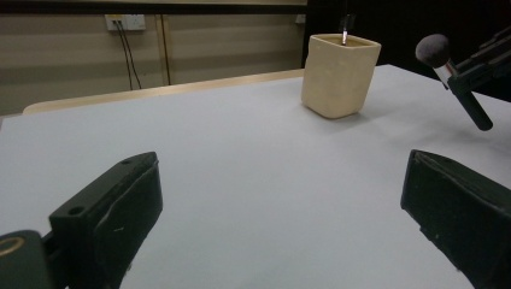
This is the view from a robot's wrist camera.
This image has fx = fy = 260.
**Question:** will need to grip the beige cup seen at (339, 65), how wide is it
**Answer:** 9.7 centimetres

